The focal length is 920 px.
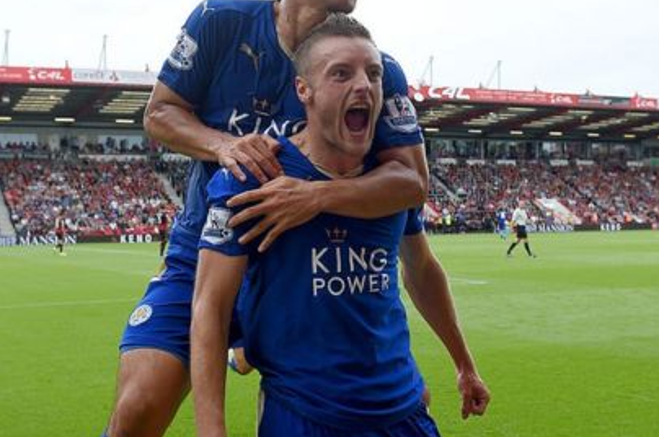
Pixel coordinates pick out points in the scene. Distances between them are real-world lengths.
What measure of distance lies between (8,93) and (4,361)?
39.9 meters

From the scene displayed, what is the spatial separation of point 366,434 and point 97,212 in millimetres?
50402

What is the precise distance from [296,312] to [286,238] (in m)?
0.21

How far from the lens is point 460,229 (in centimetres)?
5575

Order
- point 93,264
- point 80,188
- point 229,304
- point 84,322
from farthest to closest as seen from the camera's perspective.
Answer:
point 80,188 → point 93,264 → point 84,322 → point 229,304

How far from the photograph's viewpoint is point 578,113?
6037 cm

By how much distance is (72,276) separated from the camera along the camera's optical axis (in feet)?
75.2

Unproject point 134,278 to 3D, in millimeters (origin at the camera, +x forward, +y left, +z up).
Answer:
(22220, 4746, -1448)

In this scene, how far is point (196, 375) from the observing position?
8.25 feet

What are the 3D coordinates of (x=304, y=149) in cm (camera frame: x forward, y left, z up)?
(279, 8, 21)

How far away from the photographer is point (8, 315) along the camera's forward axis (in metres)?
14.8

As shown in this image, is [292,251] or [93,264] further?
[93,264]

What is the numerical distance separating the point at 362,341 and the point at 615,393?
6021 millimetres

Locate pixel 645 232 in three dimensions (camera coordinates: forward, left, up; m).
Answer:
(53.22, -18.07, -0.78)

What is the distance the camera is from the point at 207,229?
2.60m

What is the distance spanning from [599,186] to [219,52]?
6680 centimetres

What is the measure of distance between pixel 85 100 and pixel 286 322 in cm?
4956

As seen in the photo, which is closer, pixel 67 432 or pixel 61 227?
pixel 67 432

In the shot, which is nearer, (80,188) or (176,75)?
(176,75)

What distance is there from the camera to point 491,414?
7.31 meters

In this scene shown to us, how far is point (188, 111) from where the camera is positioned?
11.5 feet

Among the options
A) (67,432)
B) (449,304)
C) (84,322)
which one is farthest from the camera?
(84,322)

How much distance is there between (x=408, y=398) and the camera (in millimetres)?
2657
